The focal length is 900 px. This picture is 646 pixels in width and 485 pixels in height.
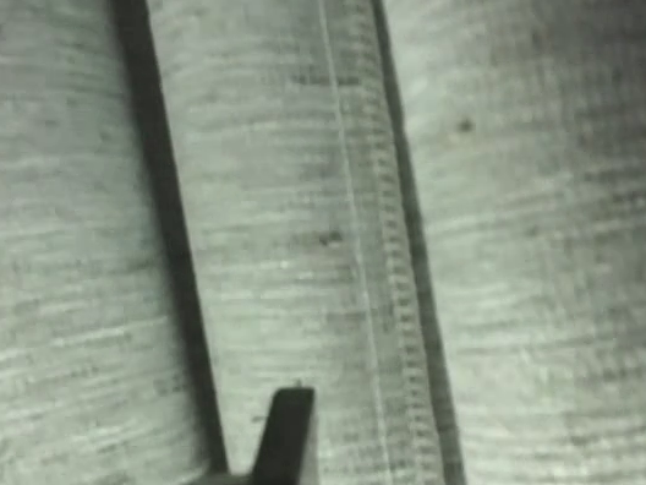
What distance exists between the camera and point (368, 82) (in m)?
0.20

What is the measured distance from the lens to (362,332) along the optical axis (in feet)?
0.63

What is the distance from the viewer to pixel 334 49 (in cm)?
19.6

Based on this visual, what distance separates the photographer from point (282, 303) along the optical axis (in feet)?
0.64

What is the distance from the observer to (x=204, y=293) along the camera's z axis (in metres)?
0.21

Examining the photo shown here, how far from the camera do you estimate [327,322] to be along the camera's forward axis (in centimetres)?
19.3

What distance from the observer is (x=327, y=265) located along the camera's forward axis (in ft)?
0.64

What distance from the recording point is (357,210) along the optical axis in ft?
0.64

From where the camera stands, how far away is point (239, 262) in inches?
7.89
